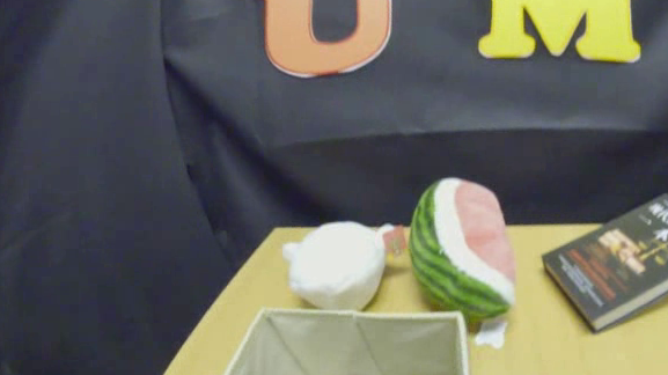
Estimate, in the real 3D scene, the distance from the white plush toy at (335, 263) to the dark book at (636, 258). 0.425 m
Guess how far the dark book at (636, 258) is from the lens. 0.380 m
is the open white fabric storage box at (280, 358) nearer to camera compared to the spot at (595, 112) yes
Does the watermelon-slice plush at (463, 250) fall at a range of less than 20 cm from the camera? no
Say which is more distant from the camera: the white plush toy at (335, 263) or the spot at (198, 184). the spot at (198, 184)
